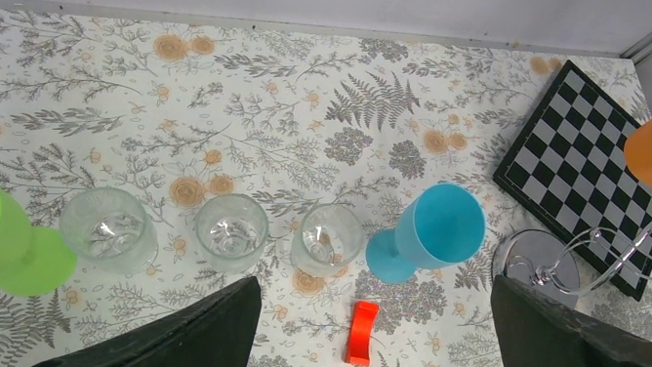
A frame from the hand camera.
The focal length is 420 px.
Q1. To center the gripper on the green cup seen at x=19, y=253, go left or right?
A1. Left

Q2. If we only count the gripper's forward direction, how far is the green cup seen at x=19, y=253 from the fingertips? (Unit: cm)
A2. 13.0cm

